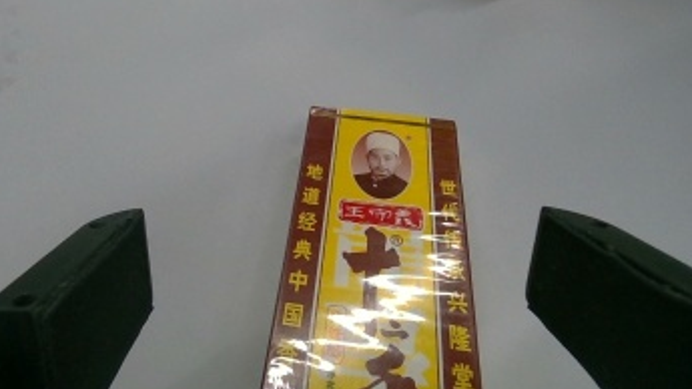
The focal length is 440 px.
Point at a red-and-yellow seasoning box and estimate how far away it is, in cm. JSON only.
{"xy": [372, 377], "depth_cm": 11.5}
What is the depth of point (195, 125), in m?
0.202
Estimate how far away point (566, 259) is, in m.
0.082
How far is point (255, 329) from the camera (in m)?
0.146
